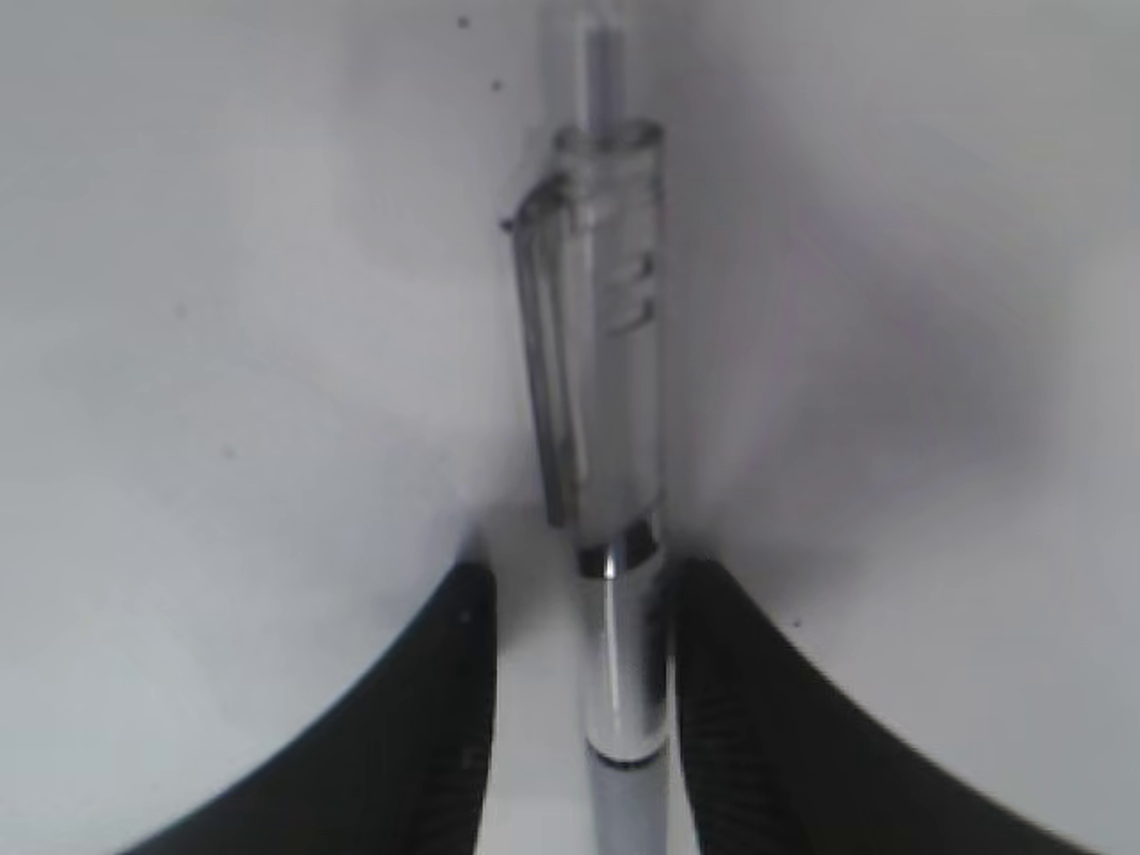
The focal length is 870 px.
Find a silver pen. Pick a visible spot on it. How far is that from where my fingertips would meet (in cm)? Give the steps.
Where the fingertips would meet: pixel (586, 629), depth ≈ 12.0 cm
Silver pen: pixel (588, 227), depth ≈ 8.5 cm
Forward = object depth - fingertip depth = 8.5 - 12.0 = -3.5 cm
Right of the fingertips ≈ 0.0 cm
Down from the fingertips ≈ -4.8 cm
Straight-line distance = √(forward² + right² + down²) = √((-3.5)² + 0.0² + (-4.8)²) = 5.9 cm
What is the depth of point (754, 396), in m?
0.10
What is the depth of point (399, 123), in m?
0.09
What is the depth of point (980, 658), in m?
0.12
